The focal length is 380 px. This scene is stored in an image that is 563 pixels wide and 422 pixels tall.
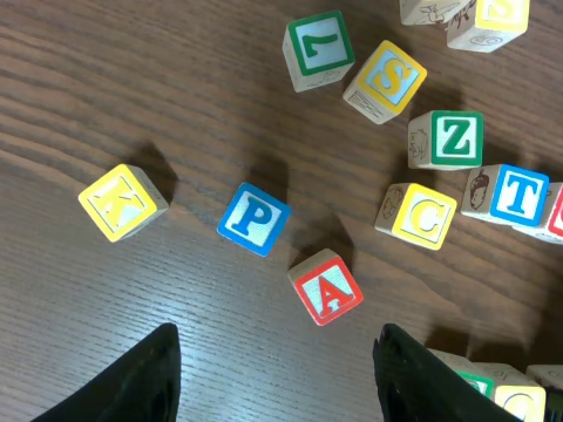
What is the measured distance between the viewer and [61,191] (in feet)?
0.721

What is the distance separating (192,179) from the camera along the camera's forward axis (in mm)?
226

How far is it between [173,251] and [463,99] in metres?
0.202

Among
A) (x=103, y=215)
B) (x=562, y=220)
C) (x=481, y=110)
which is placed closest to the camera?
(x=103, y=215)

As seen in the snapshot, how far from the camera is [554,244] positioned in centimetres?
24.7

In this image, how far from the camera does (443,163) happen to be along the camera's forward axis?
0.682ft

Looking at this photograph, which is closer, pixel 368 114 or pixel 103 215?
pixel 103 215

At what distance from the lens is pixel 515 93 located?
9.51 inches

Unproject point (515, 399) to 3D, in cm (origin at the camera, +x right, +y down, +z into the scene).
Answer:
(13.2, 10.7, 21.6)

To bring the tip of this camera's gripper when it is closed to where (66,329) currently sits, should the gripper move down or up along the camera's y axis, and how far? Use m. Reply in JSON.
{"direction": "down", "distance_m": 0.037}

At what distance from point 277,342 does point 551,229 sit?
0.171 m

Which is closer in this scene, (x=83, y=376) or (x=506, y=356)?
(x=83, y=376)

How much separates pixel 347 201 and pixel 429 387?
0.174 m

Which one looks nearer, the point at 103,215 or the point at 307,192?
the point at 103,215

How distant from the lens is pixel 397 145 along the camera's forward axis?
0.774 ft

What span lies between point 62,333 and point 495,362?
27.1 centimetres

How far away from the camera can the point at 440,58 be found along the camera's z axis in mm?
236

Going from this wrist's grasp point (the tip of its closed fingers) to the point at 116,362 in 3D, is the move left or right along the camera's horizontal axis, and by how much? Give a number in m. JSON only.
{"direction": "left", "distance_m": 0.029}

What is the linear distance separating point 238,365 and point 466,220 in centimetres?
16.8

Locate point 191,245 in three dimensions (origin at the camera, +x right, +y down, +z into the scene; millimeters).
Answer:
(-54, 21, 227)

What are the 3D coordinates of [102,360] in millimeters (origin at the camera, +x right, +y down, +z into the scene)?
(-108, 90, 225)

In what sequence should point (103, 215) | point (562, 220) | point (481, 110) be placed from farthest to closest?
point (481, 110), point (562, 220), point (103, 215)

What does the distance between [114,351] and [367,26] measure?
0.818 ft

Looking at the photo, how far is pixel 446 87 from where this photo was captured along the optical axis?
237mm

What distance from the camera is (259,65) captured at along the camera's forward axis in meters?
0.227

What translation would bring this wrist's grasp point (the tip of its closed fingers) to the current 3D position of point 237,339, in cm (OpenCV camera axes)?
(-2.4, 4.5, 13.7)

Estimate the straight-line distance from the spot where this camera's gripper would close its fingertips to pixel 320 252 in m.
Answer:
0.136
